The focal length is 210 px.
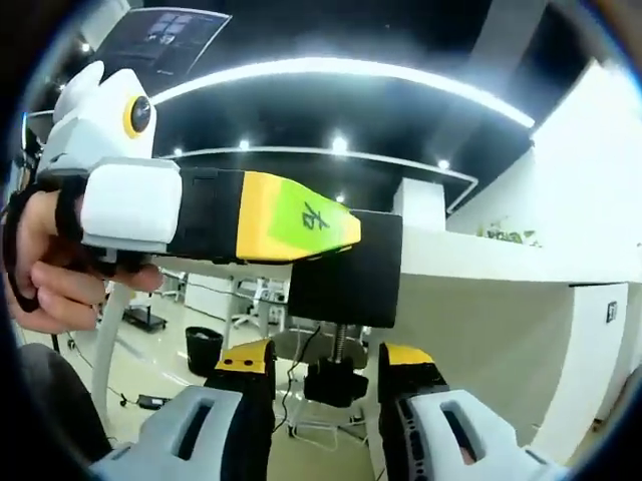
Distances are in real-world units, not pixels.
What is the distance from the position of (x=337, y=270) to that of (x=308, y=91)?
270.5 cm

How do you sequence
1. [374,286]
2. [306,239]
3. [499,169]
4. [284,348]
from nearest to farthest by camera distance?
1. [306,239]
2. [374,286]
3. [284,348]
4. [499,169]

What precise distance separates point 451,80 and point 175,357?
3235 millimetres

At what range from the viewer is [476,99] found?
55.37 inches

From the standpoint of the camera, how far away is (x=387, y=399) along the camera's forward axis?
0.06 meters

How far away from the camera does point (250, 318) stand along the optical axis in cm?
242.6

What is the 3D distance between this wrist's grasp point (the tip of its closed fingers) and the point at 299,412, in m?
1.05

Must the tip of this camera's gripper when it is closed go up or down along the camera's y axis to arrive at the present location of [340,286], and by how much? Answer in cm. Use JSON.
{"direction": "up", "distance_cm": 3.5}

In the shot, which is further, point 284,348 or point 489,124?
point 489,124

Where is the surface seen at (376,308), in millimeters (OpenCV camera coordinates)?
(21, 30, 90)

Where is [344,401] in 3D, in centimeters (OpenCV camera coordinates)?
(0.8, 9.1, 9.5)

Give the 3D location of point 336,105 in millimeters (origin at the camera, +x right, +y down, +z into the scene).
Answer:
(74, -1686, 2262)

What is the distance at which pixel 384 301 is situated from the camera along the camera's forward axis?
91 millimetres

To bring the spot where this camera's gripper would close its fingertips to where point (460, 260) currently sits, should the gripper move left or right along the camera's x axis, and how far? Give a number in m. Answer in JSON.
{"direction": "right", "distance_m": 0.058}

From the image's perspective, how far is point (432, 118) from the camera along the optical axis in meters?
2.16

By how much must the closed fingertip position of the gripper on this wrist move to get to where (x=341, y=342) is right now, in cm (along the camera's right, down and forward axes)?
(-0.6, -0.4, -2.9)

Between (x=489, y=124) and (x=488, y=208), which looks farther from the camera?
(x=488, y=208)

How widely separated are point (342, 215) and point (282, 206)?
0.03m

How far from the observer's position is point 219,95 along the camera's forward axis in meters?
2.07

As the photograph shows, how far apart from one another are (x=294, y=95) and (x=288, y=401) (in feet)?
9.70

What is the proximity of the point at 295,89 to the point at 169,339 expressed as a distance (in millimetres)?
2914

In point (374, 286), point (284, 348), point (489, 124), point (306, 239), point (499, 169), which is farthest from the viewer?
point (499, 169)

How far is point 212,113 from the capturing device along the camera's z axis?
2.36 metres

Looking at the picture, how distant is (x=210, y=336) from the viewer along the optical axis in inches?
43.31

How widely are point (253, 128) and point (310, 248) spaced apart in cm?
333.4

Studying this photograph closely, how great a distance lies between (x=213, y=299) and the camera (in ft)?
7.74

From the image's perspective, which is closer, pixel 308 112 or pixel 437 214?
pixel 308 112
